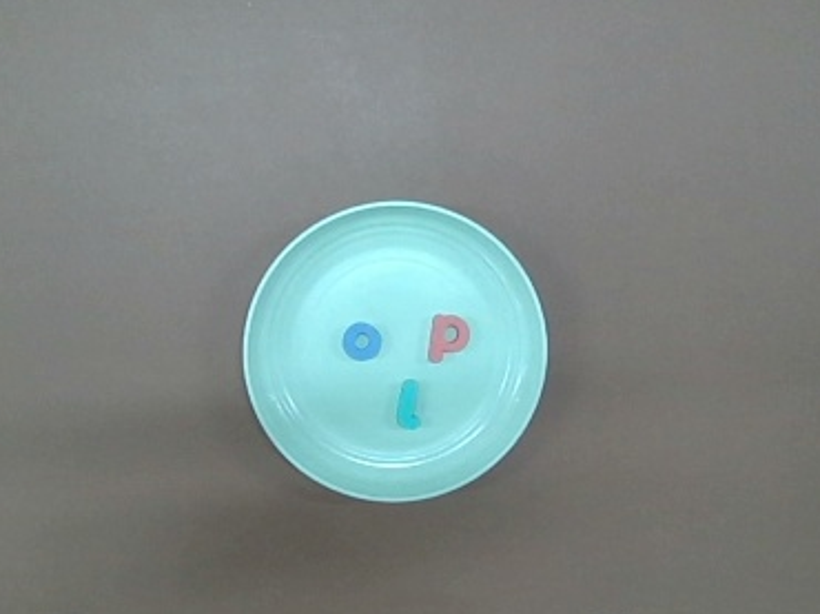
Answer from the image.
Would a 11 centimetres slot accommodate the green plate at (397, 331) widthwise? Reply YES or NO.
NO
